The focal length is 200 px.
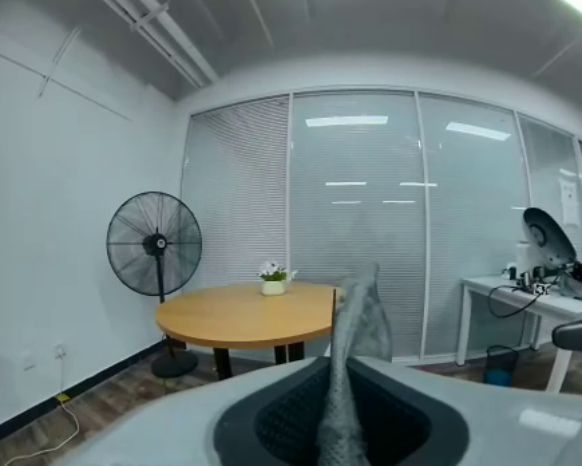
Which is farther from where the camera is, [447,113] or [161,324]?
[447,113]

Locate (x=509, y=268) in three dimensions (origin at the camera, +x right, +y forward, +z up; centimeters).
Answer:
(165.3, 97.9, -22.7)

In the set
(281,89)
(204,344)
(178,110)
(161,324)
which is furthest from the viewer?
(178,110)

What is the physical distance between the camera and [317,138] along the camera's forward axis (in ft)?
5.284

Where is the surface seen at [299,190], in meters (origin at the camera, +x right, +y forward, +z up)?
(0.059, 1.616, 0.337)

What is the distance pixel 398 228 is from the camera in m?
1.392

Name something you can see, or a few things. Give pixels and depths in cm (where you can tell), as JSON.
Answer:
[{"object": "round wooden table", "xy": [248, 314], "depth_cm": 75.5}, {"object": "standing fan", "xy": [154, 247], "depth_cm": 151.3}, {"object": "bag", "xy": [348, 458]}]

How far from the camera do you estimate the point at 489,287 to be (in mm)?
869

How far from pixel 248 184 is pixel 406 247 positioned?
1.386 m

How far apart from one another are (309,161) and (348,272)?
3.086ft

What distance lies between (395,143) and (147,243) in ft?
6.886

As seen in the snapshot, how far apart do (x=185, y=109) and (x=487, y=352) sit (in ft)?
11.597

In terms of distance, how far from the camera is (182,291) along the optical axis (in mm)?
1867

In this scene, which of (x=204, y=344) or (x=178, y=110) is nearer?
(x=204, y=344)

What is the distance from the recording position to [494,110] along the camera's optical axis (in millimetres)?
1199

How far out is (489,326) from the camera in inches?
42.78

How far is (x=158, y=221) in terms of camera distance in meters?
1.558

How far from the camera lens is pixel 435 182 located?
1333 millimetres
